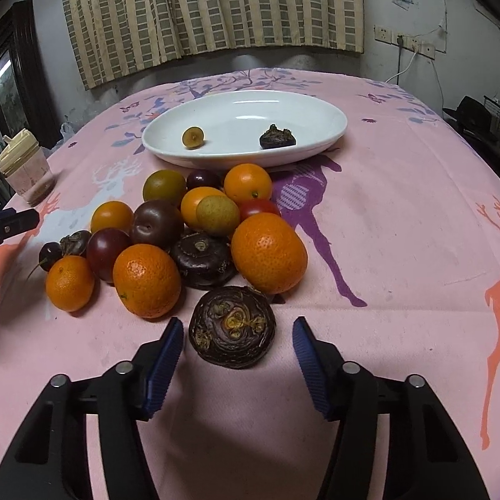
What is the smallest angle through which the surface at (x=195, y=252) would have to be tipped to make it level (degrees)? 12
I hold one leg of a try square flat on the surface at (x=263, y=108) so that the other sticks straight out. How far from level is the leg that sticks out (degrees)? 75
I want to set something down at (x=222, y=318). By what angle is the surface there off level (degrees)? 8
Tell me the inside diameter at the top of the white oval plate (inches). 9.7
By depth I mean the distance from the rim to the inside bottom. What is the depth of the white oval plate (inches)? 1.2
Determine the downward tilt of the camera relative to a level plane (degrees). 50
